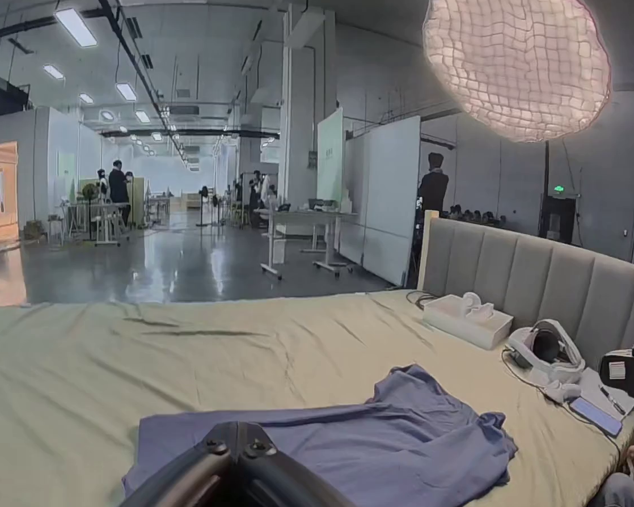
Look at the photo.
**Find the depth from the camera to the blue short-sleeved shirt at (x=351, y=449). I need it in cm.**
47.2 centimeters

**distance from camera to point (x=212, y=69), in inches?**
275.4 inches

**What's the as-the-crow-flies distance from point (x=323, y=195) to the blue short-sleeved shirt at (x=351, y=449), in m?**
4.489 meters

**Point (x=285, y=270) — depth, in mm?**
3940 millimeters

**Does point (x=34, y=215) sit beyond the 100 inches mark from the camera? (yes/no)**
yes

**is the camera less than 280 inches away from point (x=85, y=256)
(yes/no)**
yes

